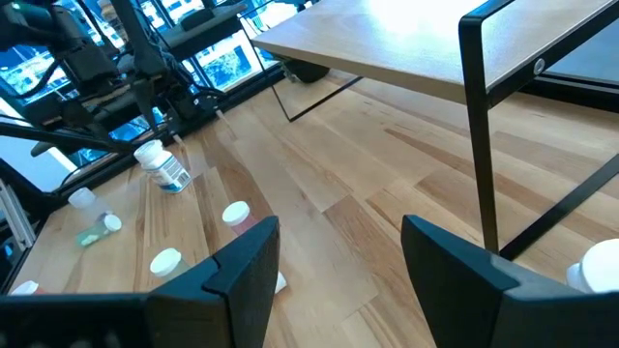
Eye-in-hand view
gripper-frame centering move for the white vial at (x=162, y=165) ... 24 centimeters left, 10 centimeters down
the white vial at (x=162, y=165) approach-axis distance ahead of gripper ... 35 centimeters
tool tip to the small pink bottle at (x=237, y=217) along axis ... 16 centimeters
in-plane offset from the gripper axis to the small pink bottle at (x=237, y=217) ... 8 centimeters left, 8 centimeters down
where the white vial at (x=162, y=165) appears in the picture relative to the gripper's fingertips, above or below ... above
